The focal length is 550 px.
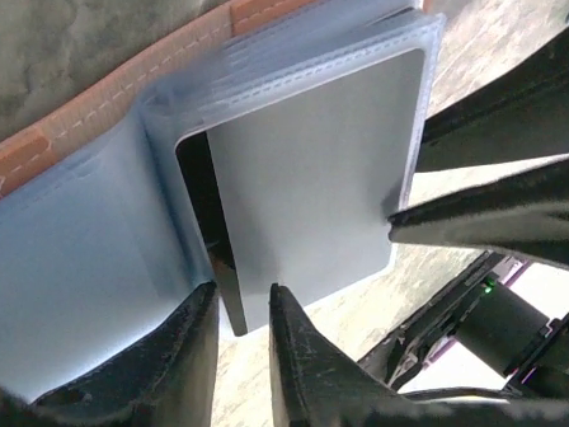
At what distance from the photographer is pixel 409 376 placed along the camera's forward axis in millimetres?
502

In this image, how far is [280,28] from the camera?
0.361 ft

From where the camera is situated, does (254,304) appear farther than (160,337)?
Yes

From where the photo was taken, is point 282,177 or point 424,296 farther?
point 424,296

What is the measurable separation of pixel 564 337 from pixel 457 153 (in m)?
0.335

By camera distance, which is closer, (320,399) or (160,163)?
(320,399)

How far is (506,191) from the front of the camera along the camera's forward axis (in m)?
0.126

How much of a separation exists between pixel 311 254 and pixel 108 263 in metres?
0.059

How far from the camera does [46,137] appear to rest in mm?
90

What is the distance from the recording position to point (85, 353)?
0.390 ft

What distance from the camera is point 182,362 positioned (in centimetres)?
8.9

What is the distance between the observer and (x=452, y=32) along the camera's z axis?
0.600ft

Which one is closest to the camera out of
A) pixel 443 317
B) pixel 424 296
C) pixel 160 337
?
pixel 160 337

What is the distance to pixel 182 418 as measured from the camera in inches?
3.49

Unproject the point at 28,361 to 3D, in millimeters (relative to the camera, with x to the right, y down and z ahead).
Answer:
(-52, 30, 109)

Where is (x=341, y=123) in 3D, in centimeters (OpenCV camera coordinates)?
(1.2, -1.9, 11.9)

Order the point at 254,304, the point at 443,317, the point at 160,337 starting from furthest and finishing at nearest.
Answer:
the point at 443,317
the point at 254,304
the point at 160,337

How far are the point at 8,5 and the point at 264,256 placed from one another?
81 millimetres

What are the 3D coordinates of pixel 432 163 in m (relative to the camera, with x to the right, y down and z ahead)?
(0.041, -0.014, 0.154)

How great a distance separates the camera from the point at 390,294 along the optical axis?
321mm

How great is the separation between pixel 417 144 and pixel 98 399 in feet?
0.322

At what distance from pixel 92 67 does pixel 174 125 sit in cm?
1.7

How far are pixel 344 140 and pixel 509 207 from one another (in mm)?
40
